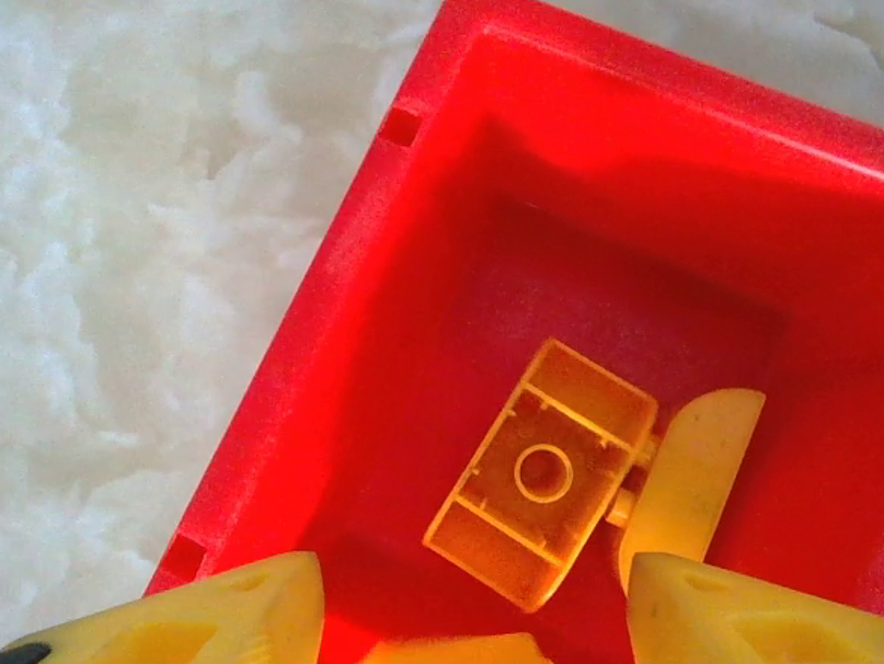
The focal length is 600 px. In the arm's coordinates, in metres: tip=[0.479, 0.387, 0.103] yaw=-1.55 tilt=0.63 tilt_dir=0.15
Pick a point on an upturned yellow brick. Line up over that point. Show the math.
Upturned yellow brick: at (540, 473)
Going straight down, the gripper lands at: (496, 535)
Offset right in the image ≈ 0.012 m
Offset up in the image ≈ 0.017 m
Image right, in the arm's axes = (cos(yaw), sin(yaw)) = (cos(-1.55), sin(-1.55)) = (0.021, -1.000)
Image up, in the arm's axes = (-sin(yaw), cos(yaw)) = (1.000, 0.021)
Move = offset right × image right + offset up × image up = 0.012 × (0.021, -1.000) + 0.017 × (1.000, 0.021) = (0.017, -0.012) m
Target = tip + move = (0.479, 0.387) + (0.017, -0.012) = (0.496, 0.375) m
Length of the move = √(0.017² + (-0.012)²) = 0.021 m
Already lined up (within 0.02 m)? 0.021 ≥ 0.02, so no
